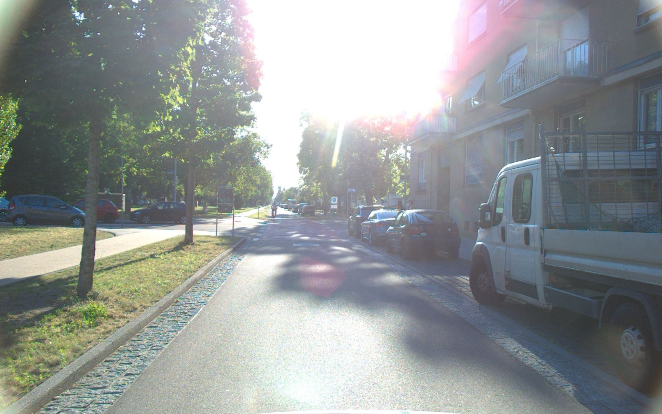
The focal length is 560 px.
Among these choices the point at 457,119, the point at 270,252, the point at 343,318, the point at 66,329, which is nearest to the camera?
the point at 66,329

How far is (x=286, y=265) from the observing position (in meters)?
13.7

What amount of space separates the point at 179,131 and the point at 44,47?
12.9 metres

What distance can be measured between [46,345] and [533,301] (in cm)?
576

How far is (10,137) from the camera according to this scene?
19833 millimetres

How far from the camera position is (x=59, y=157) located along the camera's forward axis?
38.3 m

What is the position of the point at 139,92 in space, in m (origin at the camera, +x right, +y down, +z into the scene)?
(-2.41, -1.29, 6.80)

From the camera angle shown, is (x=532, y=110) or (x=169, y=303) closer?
(x=169, y=303)

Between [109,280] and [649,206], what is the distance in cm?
873

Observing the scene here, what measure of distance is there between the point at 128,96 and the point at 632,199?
6260 mm

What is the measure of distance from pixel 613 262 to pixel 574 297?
98cm

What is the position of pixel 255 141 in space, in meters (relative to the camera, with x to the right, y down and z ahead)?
(-10.17, -7.43, 70.23)

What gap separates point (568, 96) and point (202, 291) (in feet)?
40.1

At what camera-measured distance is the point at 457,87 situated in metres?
27.4

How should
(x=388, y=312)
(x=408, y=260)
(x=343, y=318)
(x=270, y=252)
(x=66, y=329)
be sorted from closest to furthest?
(x=66, y=329)
(x=343, y=318)
(x=388, y=312)
(x=408, y=260)
(x=270, y=252)

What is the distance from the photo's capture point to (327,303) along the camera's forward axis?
28.2 feet

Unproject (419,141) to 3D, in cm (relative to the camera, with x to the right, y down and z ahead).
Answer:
(430, -306, 2884)

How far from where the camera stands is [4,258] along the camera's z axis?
13115mm

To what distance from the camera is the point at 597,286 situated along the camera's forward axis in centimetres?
633

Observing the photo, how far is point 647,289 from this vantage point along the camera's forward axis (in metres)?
4.78

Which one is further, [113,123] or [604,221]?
[113,123]

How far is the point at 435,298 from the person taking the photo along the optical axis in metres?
9.46

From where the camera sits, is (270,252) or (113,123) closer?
(113,123)
